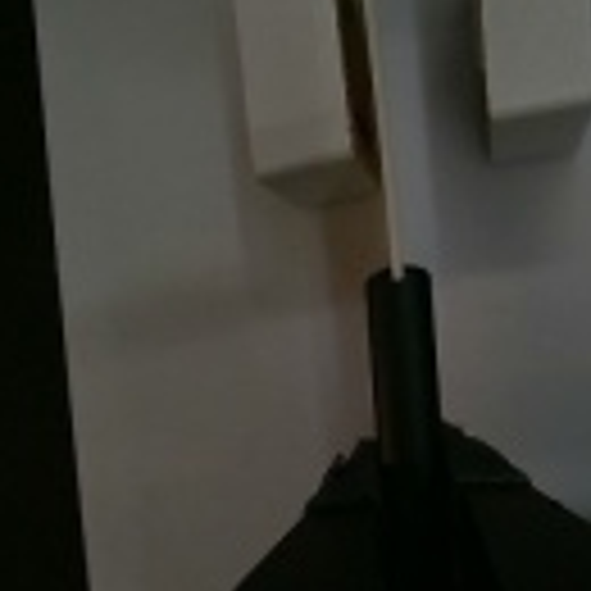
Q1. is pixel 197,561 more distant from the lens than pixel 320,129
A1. Yes.

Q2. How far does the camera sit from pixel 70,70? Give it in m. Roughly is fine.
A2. 0.22

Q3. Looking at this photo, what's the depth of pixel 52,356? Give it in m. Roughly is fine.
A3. 0.22

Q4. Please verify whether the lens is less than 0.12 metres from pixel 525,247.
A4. No.

